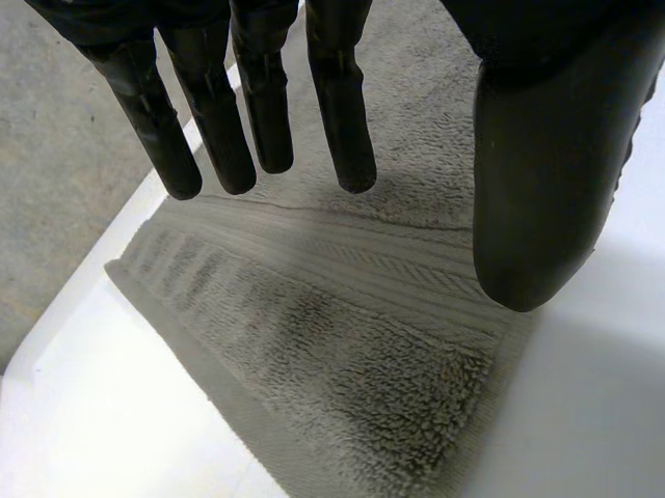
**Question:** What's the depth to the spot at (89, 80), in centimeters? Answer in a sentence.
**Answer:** The camera is separated from the spot at (89, 80) by 55.1 centimeters.

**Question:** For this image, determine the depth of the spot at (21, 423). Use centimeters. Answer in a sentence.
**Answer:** In camera coordinates, the spot at (21, 423) has a depth of 39.9 centimeters.

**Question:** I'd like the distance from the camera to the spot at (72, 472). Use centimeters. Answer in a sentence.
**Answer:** The camera's distance to the spot at (72, 472) comes out to 29.5 centimeters.

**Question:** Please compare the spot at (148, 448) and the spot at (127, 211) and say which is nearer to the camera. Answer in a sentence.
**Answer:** Of the spot at (127, 211) and the spot at (148, 448), the one nearer the lens is the spot at (148, 448).

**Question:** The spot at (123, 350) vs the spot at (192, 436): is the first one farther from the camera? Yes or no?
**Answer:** Yes

